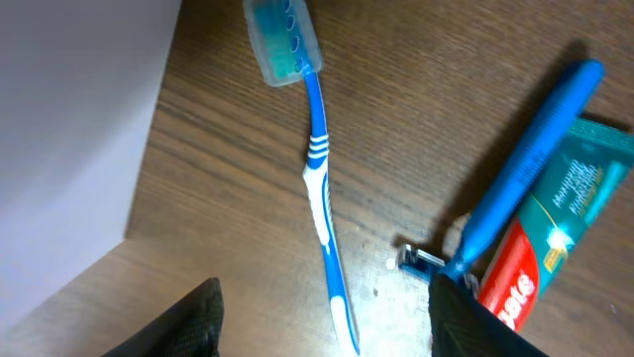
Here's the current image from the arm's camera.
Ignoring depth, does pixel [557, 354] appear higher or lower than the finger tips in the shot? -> In the shot, pixel [557, 354] appears lower than the finger tips.
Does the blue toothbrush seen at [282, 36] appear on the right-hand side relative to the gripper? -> no
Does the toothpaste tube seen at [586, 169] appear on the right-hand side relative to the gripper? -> yes
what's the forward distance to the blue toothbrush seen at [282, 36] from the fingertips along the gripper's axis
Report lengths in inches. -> The blue toothbrush seen at [282, 36]: 2.8 in.
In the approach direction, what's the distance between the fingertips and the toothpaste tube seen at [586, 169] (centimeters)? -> Around 5.1 cm forward.
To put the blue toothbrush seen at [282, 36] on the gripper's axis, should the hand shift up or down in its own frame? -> The gripper should go up.
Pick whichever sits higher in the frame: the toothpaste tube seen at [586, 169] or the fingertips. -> The toothpaste tube seen at [586, 169] is higher in the frame.
